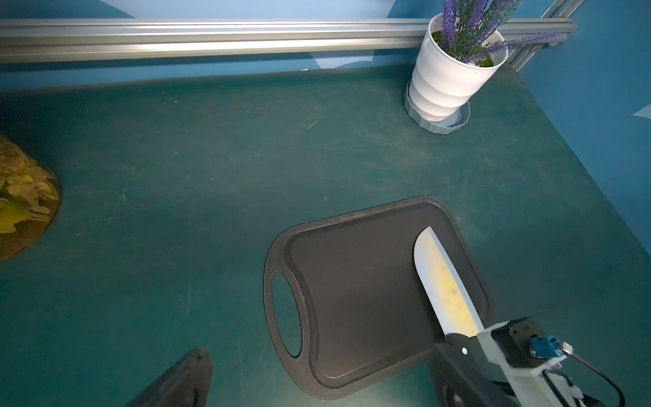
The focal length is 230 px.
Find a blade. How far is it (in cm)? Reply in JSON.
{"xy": [441, 282], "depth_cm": 31.8}
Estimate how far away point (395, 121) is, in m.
0.42
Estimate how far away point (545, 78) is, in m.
0.49
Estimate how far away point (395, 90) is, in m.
0.45
